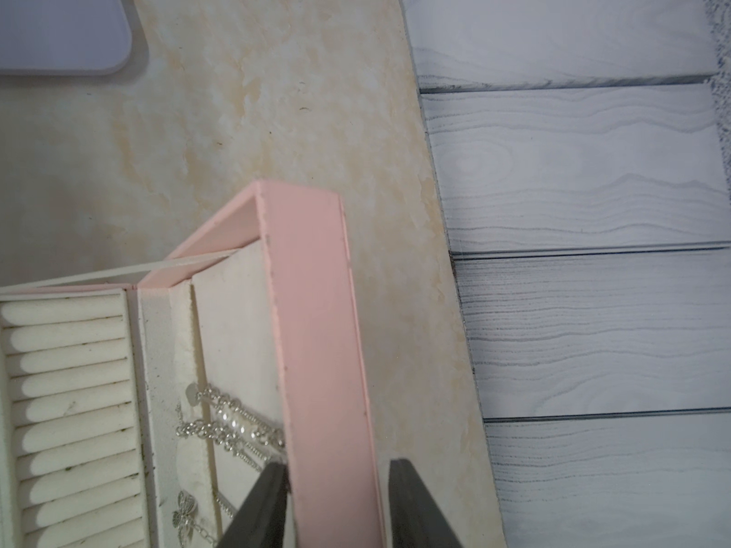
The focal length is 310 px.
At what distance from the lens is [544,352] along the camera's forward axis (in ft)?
1.20

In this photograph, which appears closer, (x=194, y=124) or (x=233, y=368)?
(x=233, y=368)

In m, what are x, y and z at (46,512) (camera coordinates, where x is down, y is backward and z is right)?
(0.125, -0.149, -0.179)

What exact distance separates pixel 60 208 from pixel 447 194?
37.7 centimetres

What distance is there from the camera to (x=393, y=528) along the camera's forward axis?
8.8 centimetres

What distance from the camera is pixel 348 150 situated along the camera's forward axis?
0.29 meters

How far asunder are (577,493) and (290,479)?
42.3 centimetres

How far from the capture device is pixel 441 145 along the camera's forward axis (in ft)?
1.30

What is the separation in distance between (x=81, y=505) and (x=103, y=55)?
12.12 inches

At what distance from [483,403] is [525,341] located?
9.5 cm

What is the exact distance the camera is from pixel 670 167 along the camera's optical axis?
0.30 m

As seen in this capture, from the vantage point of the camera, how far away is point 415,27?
0.40 m

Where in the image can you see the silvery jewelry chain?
(230, 427)

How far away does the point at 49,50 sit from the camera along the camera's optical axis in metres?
0.22

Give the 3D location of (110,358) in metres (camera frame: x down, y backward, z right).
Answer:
(0.049, -0.173, -0.158)

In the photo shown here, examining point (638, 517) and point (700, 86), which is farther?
point (638, 517)

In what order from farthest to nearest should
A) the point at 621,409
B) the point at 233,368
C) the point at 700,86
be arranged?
the point at 621,409 → the point at 700,86 → the point at 233,368

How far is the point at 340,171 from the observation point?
0.944ft
